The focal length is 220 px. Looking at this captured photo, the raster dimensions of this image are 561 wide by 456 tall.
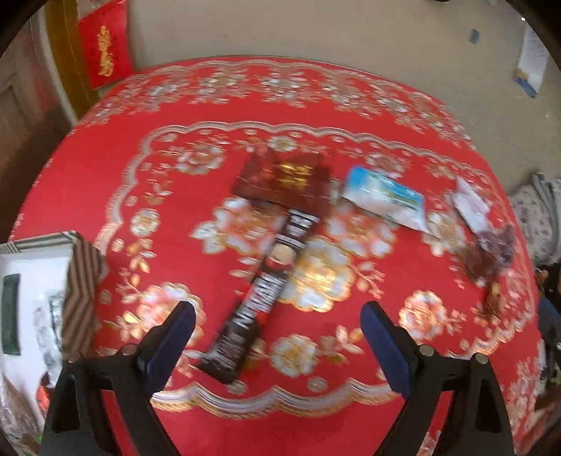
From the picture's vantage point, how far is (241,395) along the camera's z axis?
10.7 centimetres

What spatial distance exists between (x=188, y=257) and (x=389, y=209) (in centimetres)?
16.6

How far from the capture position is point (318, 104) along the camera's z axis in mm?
277

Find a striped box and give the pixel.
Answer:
(82, 278)

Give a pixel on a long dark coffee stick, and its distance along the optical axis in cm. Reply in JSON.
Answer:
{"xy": [266, 293], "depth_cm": 13.5}

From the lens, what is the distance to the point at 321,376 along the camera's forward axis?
0.117 m

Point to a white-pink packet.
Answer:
(471,203)

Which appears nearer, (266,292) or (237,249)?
(266,292)

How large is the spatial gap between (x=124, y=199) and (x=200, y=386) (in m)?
0.172

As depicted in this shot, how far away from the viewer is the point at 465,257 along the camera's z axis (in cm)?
17.5

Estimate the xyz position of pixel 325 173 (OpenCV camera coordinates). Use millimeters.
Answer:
(33, -41, 160)

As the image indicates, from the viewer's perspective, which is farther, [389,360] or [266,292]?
[266,292]

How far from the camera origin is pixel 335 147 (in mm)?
228

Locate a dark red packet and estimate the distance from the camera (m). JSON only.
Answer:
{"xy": [284, 178], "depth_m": 0.155}

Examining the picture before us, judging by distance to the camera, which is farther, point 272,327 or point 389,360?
point 272,327

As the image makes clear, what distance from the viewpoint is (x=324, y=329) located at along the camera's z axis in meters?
0.134

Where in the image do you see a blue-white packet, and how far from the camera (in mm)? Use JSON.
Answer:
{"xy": [385, 199], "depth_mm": 168}

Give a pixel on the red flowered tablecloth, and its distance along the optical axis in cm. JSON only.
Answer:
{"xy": [100, 188], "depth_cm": 17.3}

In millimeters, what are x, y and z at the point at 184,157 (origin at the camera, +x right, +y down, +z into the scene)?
(-95, -71, 199)

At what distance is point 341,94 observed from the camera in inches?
12.09

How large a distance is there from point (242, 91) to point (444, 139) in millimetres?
355

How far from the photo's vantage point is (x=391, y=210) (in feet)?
0.568

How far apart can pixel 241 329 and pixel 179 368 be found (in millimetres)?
52
